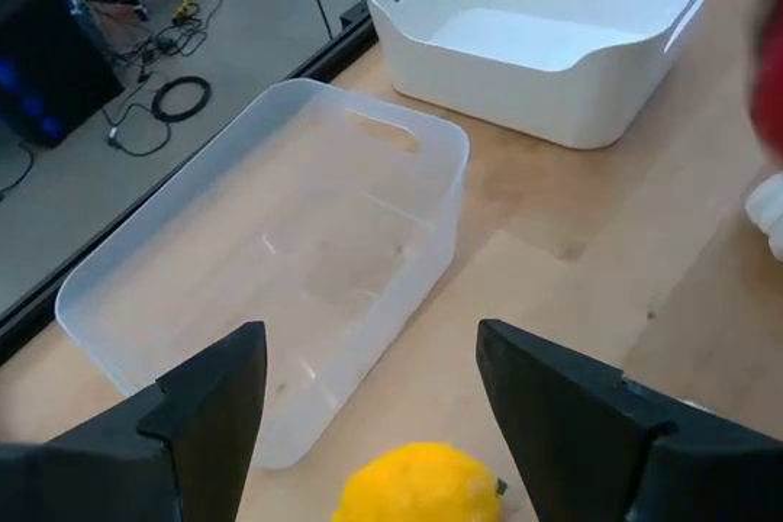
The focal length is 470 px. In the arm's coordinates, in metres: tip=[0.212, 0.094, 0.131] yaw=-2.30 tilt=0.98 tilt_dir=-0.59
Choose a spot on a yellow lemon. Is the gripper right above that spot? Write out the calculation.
Yellow lemon: pixel (422, 486)
Going straight down, the gripper lands at: (403, 456)
Offset right in the picture ≈ 0.006 m
Offset up in the picture ≈ -0.012 m
Picture right, in the arm's axes = (cos(yaw), sin(yaw)) = (cos(-2.30), sin(-2.30)) = (-0.666, -0.746)
Picture up, in the arm's axes = (-sin(yaw), cos(yaw)) = (0.746, -0.666)
Move = offset right × picture right + offset up × picture up = 0.006 × (-0.666, -0.746) + (-0.012) × (0.746, -0.666) = (-0.013, 0.004) m
Target = tip + move = (0.212, 0.094) + (-0.013, 0.004) = (0.199, 0.098) m
Length of the move = √((-0.013)² + 0.004²) = 0.014 m
Lined up (within 0.02 m)? 0.014 < 0.02, so yes
